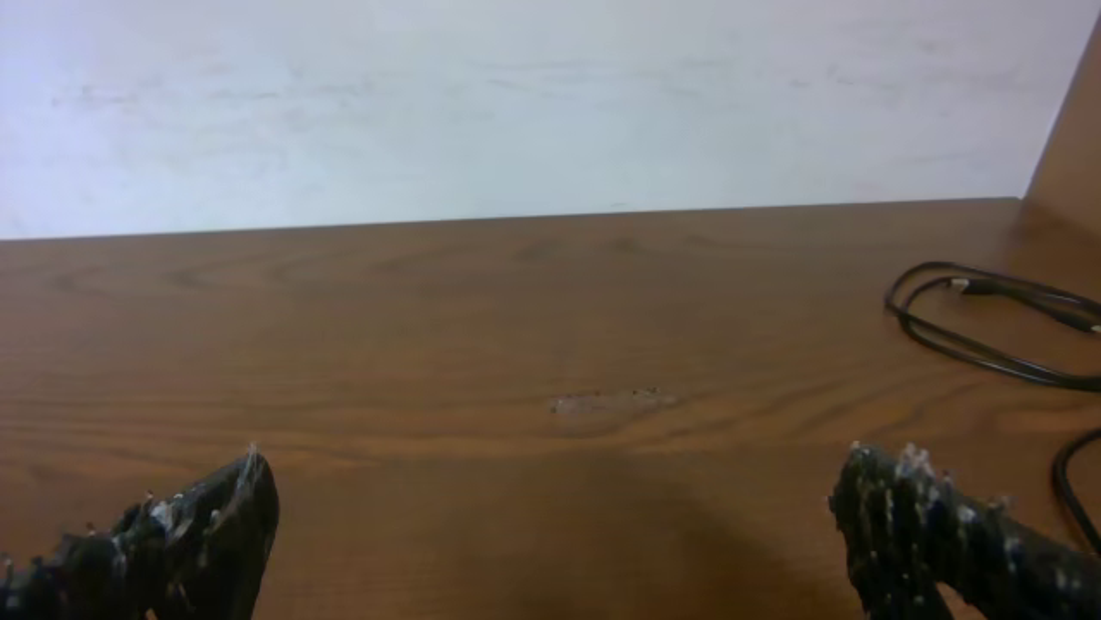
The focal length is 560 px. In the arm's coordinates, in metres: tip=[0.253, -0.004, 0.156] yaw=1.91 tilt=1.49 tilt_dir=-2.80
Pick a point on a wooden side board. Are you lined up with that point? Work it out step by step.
Wooden side board: at (372, 347)
Going straight down, the gripper lands: below the image
Gap right in the image ≈ -0.141 m
Gap up in the image ≈ 0.285 m
Image right, in the arm's axes = (cos(yaw), sin(yaw)) = (cos(1.91), sin(1.91)) = (-0.333, 0.943)
Image up, in the arm's axes = (-sin(yaw), cos(yaw)) = (-0.943, -0.333)
Move = gap right · image right + gap up · image up = -0.141 · (-0.333, 0.943) + 0.285 · (-0.943, -0.333) = (-0.222, -0.228) m
Goal = tip + move = (0.253, -0.004) + (-0.222, -0.228) = (0.031, -0.232) m
Length of the move = √((-0.222)² + (-0.228)²) = 0.318 m
Lined up (within 0.02 m)? 0.318 ≥ 0.02, so no
